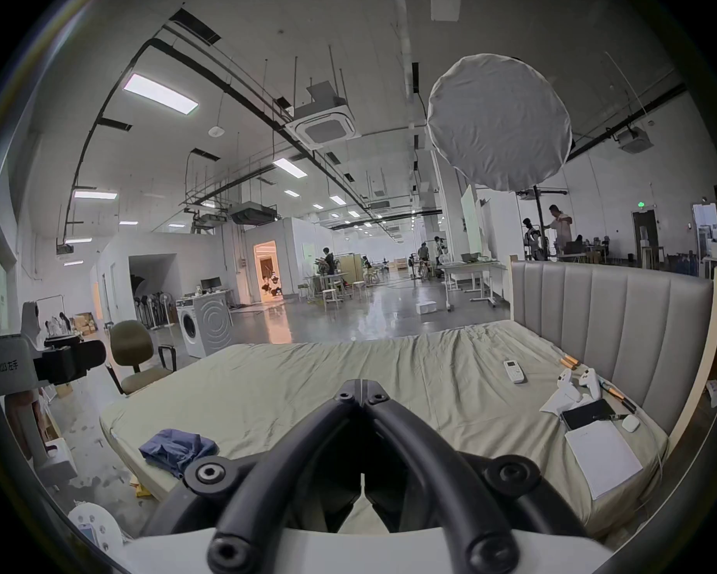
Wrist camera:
(1) Give the depth of point column 302, row 289 relative to the camera. I need it in centimeters. Just the number.
Solution: 720
(2) Can you tell how far point column 282, row 105 is from the camera, in centimeters? Just the number.
Solution: 403
(3) How far back from the lens is the bed at column 352, row 371, in centimeters? Just the number.
Solution: 89
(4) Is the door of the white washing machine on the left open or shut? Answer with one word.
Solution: Shut
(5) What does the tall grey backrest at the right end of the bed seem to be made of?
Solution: It seems to be made of padded leather or a leather-like material.
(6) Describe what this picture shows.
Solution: A black robot gripper points out over a bed with a pale green sheet and a few items on it, in a large open workspace with desks, a washing machine and people in the background.
(7) Which one is closer to the lens, point column 481, row 339 or point column 300, row 270, in this image?
Solution: point column 481, row 339
